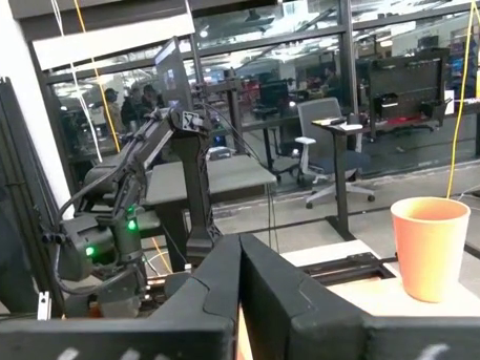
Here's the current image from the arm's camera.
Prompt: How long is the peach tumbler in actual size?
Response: 14.1 centimeters.

